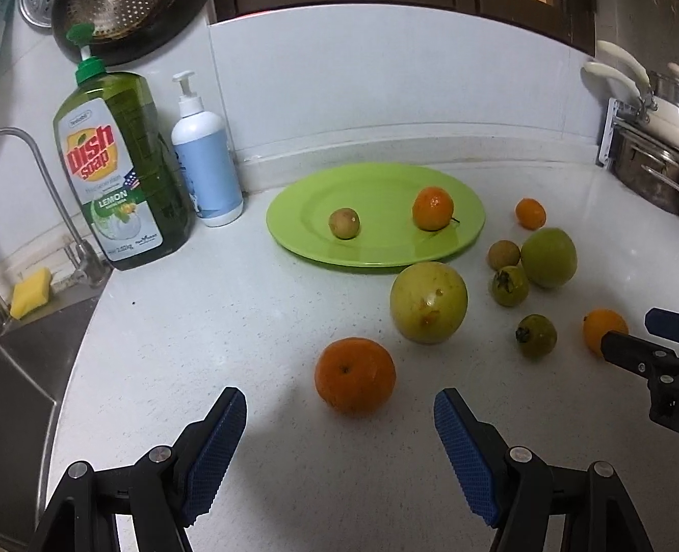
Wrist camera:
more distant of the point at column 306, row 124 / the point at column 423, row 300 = point at column 306, row 124
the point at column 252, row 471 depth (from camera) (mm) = 137
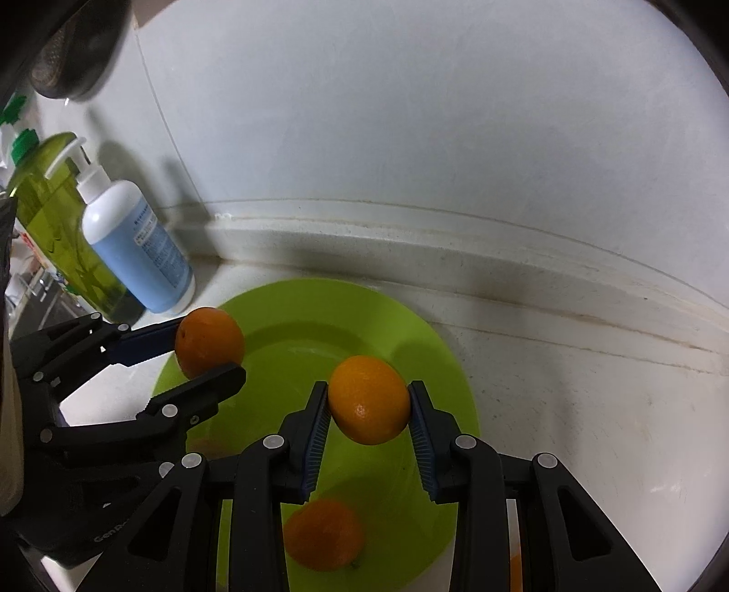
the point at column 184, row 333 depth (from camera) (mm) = 121
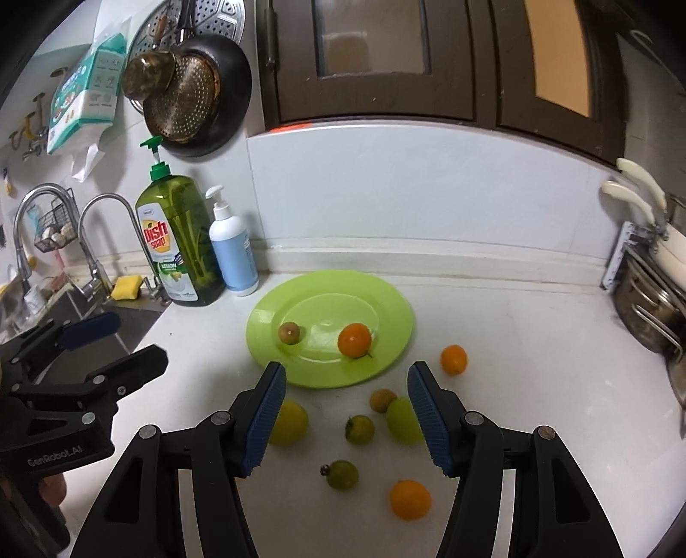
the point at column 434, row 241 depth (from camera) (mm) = 417
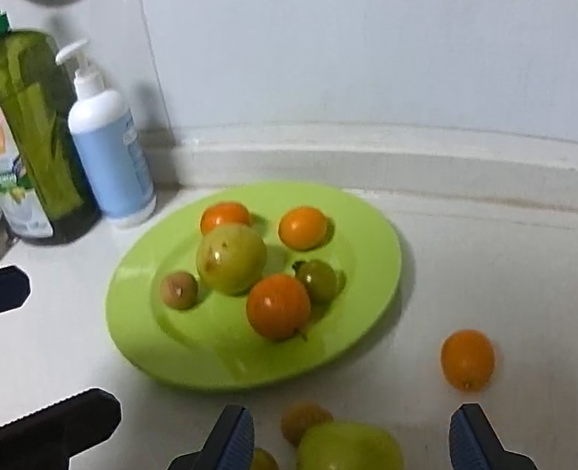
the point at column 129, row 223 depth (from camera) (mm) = 431
